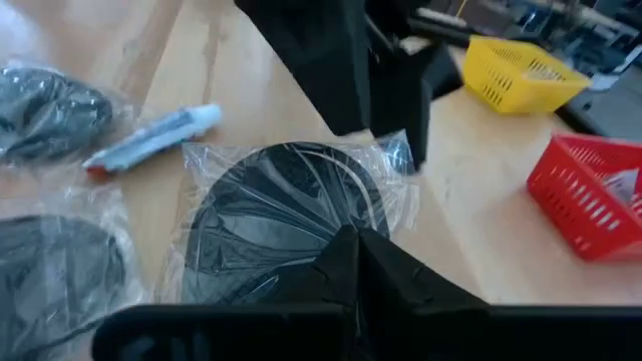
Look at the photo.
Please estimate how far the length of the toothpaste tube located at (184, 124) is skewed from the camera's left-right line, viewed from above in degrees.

54

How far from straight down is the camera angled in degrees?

47

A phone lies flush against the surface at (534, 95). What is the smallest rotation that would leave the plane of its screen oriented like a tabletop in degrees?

84

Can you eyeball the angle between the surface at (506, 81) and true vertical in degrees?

11

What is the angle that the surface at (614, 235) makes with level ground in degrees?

79

